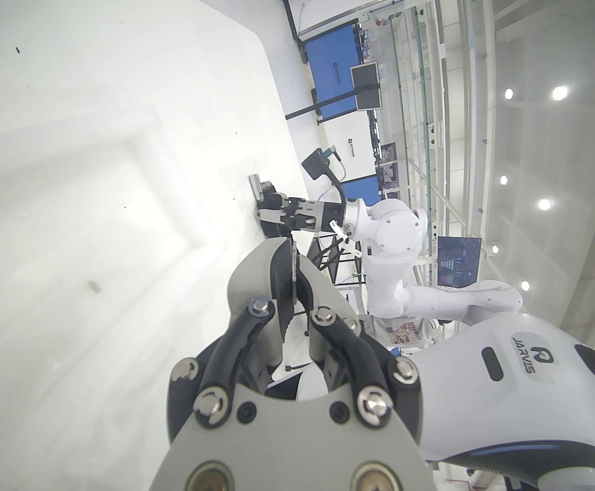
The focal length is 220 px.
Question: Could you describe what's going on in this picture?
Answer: The view looks past a grey and black gripper over a white tabletop, with the scene turned on its side. A white robot arm with a black gripper of its own reaches to a dark object on the table, and a white robot part marked JARVIS is at the right. Behind them is a bright indoor space with ceiling lights, screens and blue panels.

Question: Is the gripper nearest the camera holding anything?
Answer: No, it doesn't appear to be holding anything.

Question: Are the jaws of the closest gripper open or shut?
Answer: Nearly closed

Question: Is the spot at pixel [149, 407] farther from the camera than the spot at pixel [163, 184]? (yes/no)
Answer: No.

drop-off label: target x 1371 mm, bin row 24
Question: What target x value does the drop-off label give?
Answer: The label gives a target x of 1371 mm.

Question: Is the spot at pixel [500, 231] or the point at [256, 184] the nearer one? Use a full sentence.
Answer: In the depth comparison of the spot at pixel [500, 231] and the point at [256, 184], the closer one is the point at [256, 184].

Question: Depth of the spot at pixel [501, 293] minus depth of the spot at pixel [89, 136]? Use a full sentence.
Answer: With the spot at pixel [89, 136] set to zero depth, the spot at pixel [501, 293] sits at 12.9 inches.

